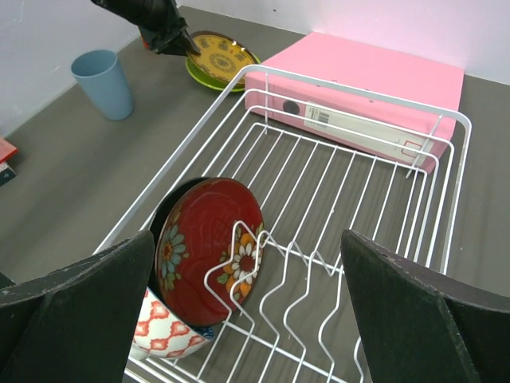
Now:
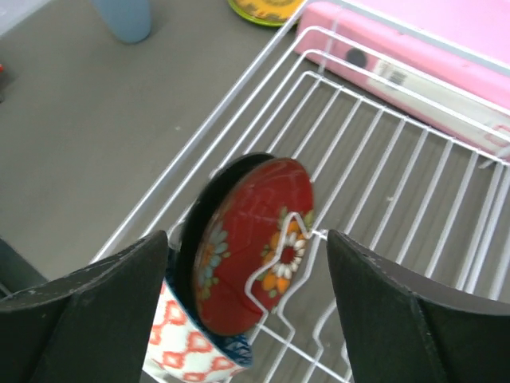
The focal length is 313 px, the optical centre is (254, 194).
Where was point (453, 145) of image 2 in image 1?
[376, 161]
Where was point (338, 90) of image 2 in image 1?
[281, 133]
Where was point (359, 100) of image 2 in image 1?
[298, 138]
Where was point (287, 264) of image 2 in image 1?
[248, 271]
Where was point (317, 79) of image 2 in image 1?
[264, 127]
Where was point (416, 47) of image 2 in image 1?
[329, 93]
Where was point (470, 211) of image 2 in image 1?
[397, 211]
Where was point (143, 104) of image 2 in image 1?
[127, 163]
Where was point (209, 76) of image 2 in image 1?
[178, 136]
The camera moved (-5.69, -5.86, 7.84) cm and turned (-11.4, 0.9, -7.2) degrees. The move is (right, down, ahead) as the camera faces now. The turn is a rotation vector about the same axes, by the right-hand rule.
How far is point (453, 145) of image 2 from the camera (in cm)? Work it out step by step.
Same point in image 1: (376, 161)
Lens distortion: small
Corrected for the turn = (376, 161) rotated by (11.4, -0.9, 7.2) degrees = (382, 112)
Parallax in x = 382 - 453 = -71 px
Pixels from centre = 382 - 254 = 128 px
Depth = (focal length × move right - pixels from centre × move ahead) / parallax = (313 × (-5.69) - 128 × 7.84) / (-71) = (-1780.97 - 1003.52) / (-71) = -2784.49 / (-71) = 39.2 cm
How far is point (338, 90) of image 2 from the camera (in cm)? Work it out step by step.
Same point in image 1: (281, 133)
Lens distortion: small
Corrected for the turn = (281, 133) rotated by (11.4, -0.9, 7.2) degrees = (289, 69)
Parallax in x = 289 - 338 = -49 px
Pixels from centre = 289 - 254 = 35 px
Depth = (focal length × move right - pixels from centre × move ahead) / parallax = (313 × (-5.69) - 35 × 7.84) / (-49) = (-1780.97 - 274.4) / (-49) = -2055.37 / (-49) = 41.9 cm
